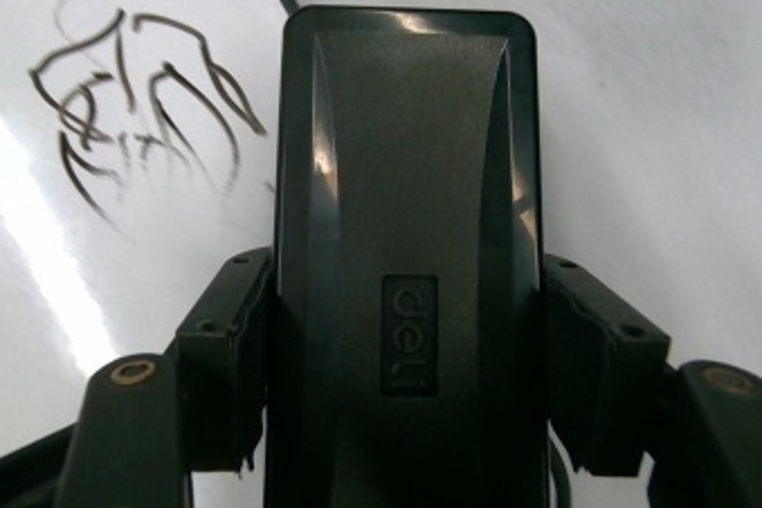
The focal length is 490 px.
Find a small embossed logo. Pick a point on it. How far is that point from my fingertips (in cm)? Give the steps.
Where the fingertips would meet: pixel (386, 275), depth ≈ 11.2 cm
Small embossed logo: pixel (410, 291), depth ≈ 7.5 cm
Ahead = object depth − fingertip depth = 7.5 − 11.2 = -3.7 cm
Right of the fingertips ≈ 0.1 cm
Down from the fingertips ≈ 0.0 cm
Total distance = √(ahead² + right² + down²) = √((-3.7)² + 0.1² + 0.0²) = 3.7 cm
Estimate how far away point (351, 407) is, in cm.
7.3
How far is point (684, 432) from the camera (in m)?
0.057
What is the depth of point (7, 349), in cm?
10.8
